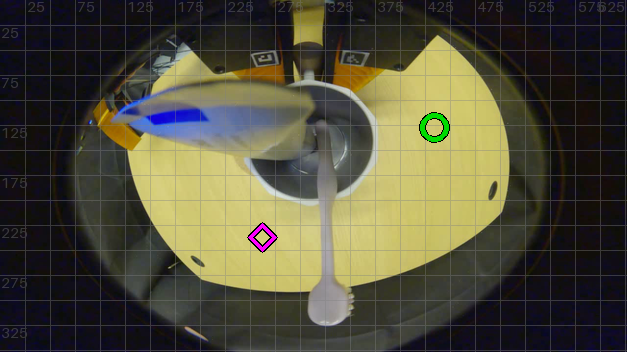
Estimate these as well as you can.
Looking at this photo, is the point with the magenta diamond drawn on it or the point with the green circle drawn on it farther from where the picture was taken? the point with the magenta diamond drawn on it
